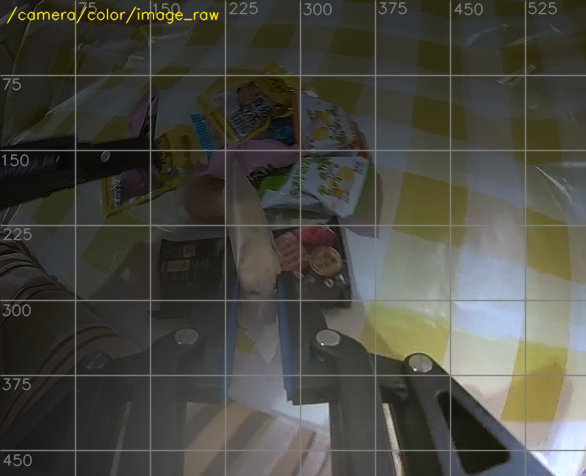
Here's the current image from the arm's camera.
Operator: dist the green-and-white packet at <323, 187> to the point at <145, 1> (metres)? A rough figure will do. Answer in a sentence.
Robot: Going straight from the green-and-white packet at <323, 187> to the point at <145, 1> covers 0.50 m.
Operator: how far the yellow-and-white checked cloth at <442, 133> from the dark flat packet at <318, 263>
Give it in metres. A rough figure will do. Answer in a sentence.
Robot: The distance from the yellow-and-white checked cloth at <442, 133> to the dark flat packet at <318, 263> is 0.18 m.
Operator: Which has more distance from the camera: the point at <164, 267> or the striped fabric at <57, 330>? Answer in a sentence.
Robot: From the camera's viewpoint, the farther of the striped fabric at <57, 330> and the point at <164, 267> is the point at <164, 267>.
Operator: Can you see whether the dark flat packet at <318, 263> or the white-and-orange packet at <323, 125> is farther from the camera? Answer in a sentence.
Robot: Of the dark flat packet at <318, 263> and the white-and-orange packet at <323, 125>, the one with the larger depth is the white-and-orange packet.
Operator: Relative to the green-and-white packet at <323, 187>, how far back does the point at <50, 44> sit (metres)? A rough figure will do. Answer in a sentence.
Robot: The camera's distance to the point at <50, 44> is greater than its distance to the green-and-white packet at <323, 187> by 0.10 m.
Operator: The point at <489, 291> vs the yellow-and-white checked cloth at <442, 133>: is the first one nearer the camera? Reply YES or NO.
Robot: YES
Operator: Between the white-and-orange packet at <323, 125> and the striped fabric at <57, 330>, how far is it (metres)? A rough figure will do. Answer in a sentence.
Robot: The white-and-orange packet at <323, 125> lies at a distance from the striped fabric at <57, 330> of about 0.22 m.
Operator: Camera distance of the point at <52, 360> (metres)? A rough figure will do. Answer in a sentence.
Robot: The camera is separated from the point at <52, 360> by 0.11 m.
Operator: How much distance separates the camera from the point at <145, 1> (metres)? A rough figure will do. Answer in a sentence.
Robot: The distance from the camera to the point at <145, 1> is 0.37 m.
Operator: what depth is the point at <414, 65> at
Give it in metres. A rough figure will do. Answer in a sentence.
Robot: Relative to the camera, the point at <414, 65> sits at a depth of 0.29 m.
